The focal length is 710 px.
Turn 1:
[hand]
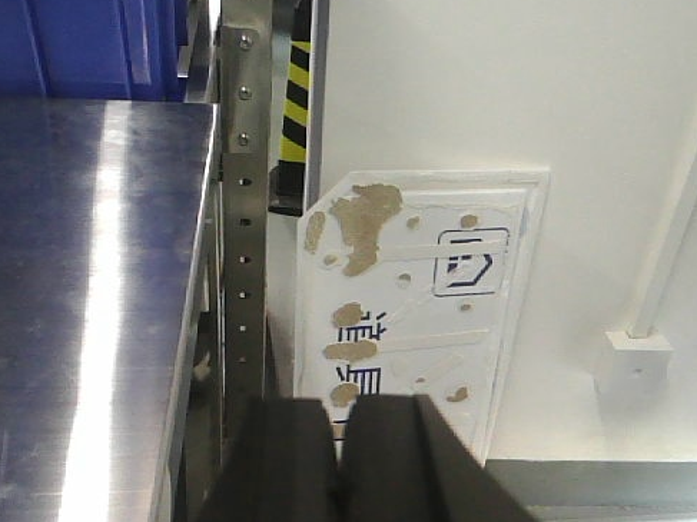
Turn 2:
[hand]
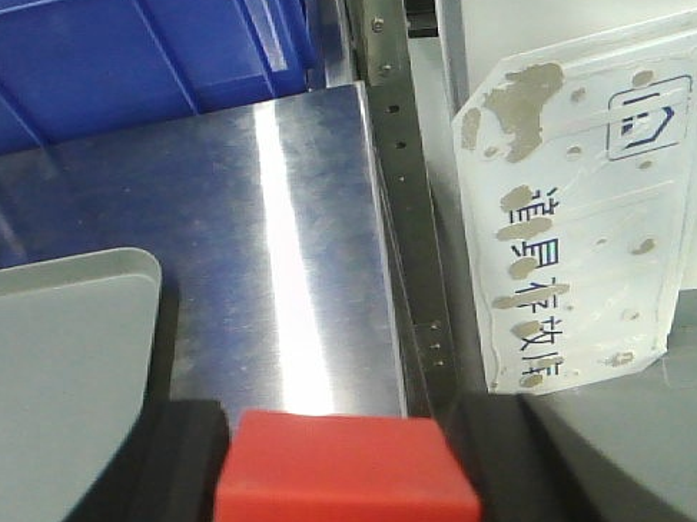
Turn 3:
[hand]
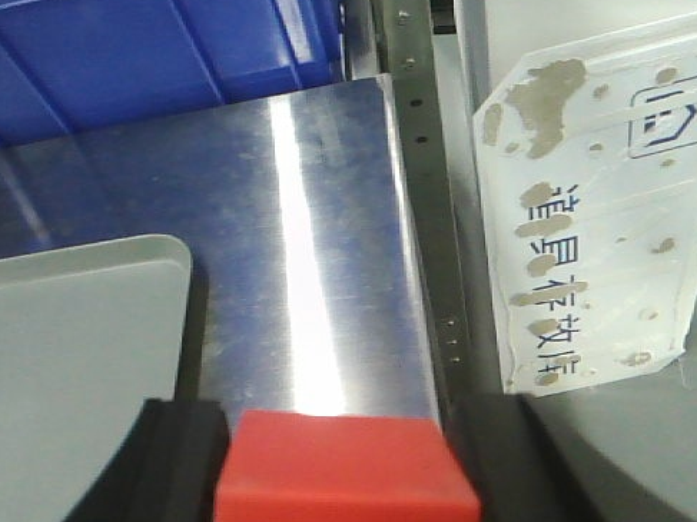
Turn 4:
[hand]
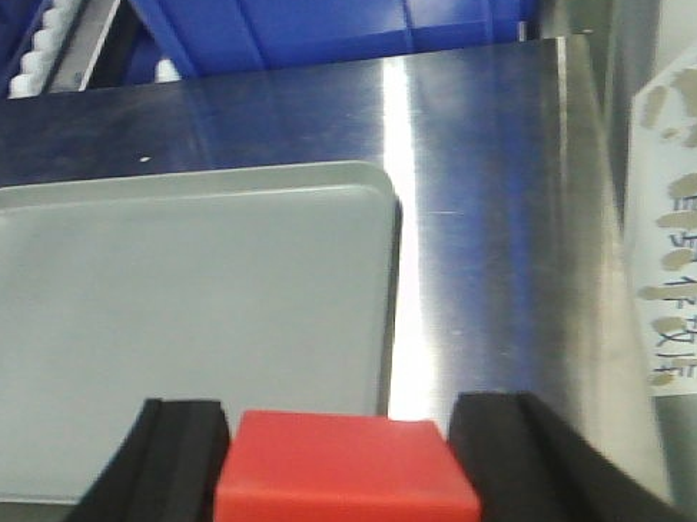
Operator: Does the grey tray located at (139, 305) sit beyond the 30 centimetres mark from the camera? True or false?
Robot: true
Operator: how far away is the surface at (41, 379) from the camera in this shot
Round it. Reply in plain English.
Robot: The depth is 44 centimetres.
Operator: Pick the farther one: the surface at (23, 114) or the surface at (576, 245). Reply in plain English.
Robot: It's the surface at (23, 114).
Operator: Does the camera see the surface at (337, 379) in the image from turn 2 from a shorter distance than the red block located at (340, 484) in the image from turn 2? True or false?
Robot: false
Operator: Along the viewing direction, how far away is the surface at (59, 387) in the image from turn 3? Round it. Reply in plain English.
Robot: About 41 centimetres.
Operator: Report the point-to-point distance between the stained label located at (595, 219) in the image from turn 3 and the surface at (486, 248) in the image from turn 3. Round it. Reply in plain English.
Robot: Roughly 15 centimetres.
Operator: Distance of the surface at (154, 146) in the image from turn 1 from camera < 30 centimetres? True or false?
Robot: false
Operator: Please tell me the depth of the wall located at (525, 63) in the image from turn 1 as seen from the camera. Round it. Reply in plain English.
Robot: I'd say 83 centimetres.
